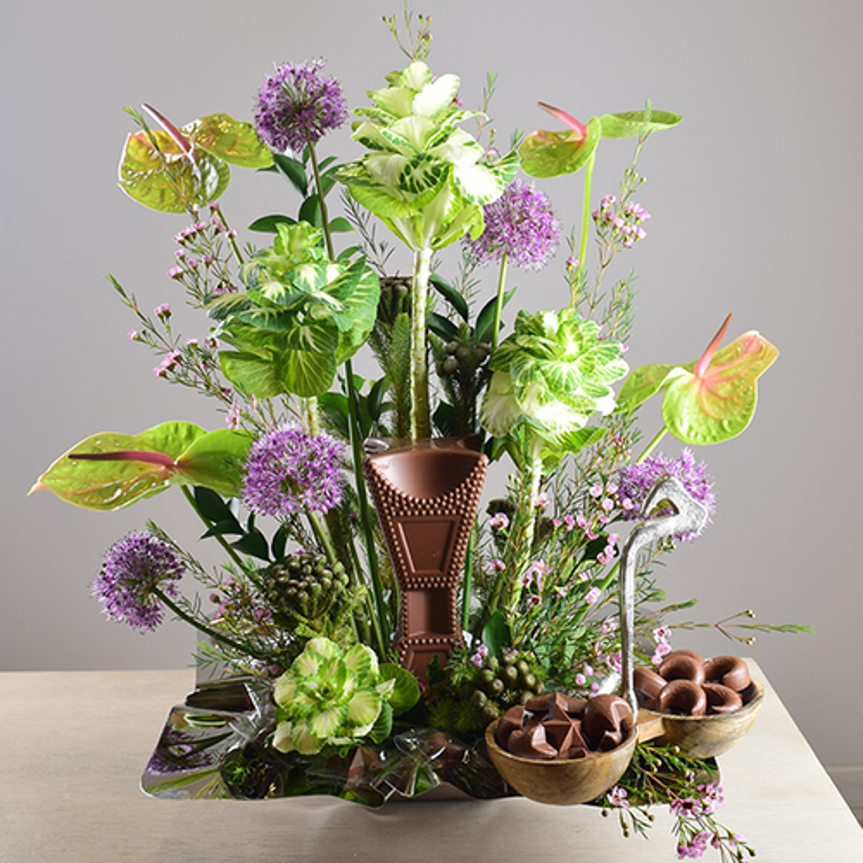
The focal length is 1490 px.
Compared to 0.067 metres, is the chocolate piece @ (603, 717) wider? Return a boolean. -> false
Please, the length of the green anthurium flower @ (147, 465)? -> 0.21 metres
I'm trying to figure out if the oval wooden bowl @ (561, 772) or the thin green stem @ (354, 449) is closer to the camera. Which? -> the oval wooden bowl
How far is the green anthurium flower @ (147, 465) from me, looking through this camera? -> 1.49 metres
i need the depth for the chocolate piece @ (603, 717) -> 1.26 metres
